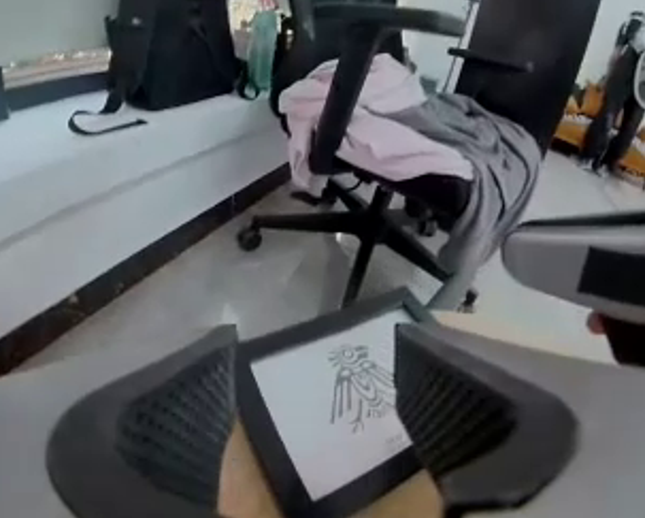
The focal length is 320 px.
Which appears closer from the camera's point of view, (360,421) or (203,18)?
(360,421)

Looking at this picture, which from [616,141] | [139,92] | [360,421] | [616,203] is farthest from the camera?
[616,141]

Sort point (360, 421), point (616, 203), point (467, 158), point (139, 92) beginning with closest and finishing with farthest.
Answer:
point (360, 421), point (467, 158), point (139, 92), point (616, 203)

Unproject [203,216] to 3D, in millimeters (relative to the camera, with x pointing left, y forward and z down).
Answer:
(355, 923, -117)

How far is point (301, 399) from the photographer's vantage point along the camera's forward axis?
0.197 metres

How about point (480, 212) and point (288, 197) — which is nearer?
point (480, 212)

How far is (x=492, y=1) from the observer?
27.16 inches

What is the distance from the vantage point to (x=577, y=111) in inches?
90.83

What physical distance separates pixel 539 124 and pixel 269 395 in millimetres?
1080

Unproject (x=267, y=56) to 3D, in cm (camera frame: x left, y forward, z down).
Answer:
(16.0, 77.7, -56.4)

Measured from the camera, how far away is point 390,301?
256mm

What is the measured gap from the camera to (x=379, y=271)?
1041 mm

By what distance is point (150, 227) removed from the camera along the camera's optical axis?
2.405ft

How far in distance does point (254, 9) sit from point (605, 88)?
123.32 inches

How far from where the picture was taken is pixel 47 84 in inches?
20.88

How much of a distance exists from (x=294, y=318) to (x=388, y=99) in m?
0.592

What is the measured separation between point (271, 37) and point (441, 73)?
98.72 inches

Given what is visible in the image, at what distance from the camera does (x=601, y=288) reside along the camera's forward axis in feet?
0.353

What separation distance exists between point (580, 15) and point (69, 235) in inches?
55.53

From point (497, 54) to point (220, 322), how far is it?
1.103m

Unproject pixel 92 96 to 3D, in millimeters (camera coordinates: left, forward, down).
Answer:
(575, 619, -366)

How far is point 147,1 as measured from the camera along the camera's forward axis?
1.584 ft

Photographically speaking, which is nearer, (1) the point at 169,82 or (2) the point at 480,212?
(2) the point at 480,212
